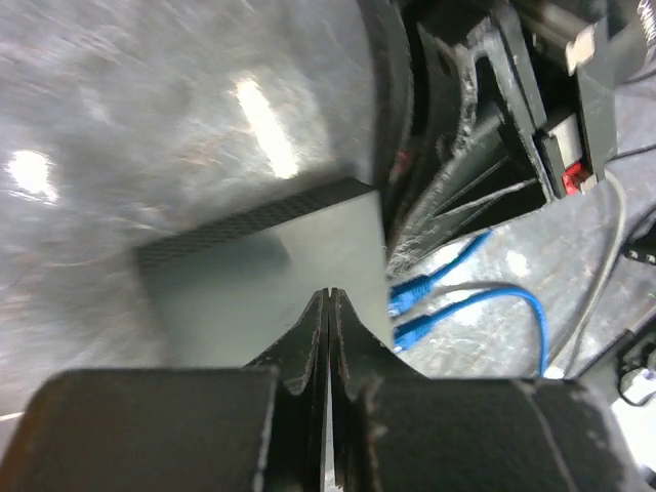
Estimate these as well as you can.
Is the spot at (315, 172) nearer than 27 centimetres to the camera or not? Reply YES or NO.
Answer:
YES
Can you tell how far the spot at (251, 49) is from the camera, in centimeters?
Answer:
about 14.9 centimetres
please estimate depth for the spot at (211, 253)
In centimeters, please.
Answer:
about 14.6 centimetres
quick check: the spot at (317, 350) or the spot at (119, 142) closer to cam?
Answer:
the spot at (317, 350)
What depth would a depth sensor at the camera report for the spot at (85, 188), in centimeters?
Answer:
about 14.0 centimetres
